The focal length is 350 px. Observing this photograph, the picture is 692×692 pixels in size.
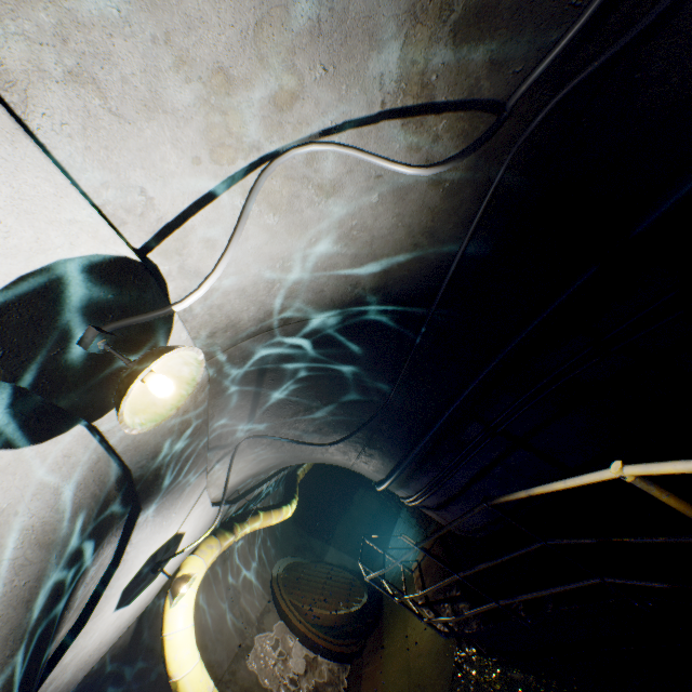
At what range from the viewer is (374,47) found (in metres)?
1.51

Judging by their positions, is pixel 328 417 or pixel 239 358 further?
pixel 328 417

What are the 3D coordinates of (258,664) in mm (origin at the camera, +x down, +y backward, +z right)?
(6464, -7023, -1767)

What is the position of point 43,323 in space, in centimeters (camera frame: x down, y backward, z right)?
(-10, -151, -132)

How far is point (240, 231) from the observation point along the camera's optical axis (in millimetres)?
1790

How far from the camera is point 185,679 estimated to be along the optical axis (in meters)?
4.66

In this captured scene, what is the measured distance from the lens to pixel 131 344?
6.66 feet

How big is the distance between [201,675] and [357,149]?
665 centimetres

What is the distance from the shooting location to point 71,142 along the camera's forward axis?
1.32 m

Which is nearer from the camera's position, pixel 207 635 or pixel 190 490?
pixel 190 490

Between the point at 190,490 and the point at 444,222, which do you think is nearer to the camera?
the point at 444,222

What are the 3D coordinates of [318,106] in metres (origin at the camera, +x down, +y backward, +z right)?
(-1.17, -1.70, -0.14)

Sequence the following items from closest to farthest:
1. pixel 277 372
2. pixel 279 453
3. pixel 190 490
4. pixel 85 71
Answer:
pixel 85 71 → pixel 277 372 → pixel 190 490 → pixel 279 453

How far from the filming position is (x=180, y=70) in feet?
4.44

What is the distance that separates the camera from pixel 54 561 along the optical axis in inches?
87.7

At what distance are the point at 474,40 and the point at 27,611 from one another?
3.77 meters

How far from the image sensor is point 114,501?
2924 mm

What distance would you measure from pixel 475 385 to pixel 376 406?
141cm

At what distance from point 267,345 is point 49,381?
1909mm

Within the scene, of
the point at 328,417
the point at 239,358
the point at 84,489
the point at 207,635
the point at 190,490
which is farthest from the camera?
the point at 207,635

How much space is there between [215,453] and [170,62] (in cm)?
410

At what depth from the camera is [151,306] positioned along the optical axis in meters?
2.01

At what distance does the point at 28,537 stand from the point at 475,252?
3.39 m
